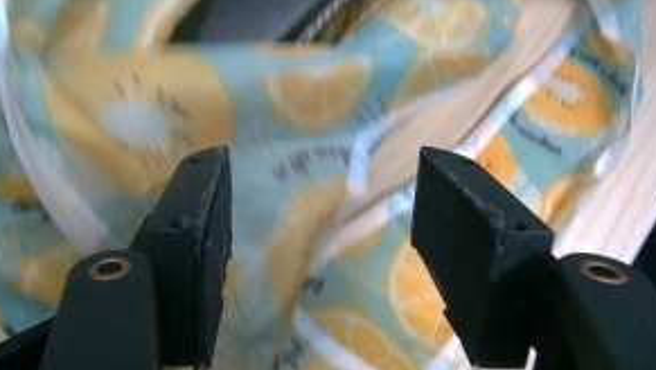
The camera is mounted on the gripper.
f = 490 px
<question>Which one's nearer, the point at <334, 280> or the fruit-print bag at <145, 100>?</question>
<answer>fruit-print bag at <145, 100></answer>
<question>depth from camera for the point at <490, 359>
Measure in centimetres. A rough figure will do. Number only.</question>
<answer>8</answer>
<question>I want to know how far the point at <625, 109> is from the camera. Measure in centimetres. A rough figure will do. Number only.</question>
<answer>24</answer>
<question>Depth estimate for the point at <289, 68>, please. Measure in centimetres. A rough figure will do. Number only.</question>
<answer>16</answer>
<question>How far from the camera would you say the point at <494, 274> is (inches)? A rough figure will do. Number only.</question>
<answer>3</answer>
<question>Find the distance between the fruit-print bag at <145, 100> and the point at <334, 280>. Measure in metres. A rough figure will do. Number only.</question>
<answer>0.09</answer>
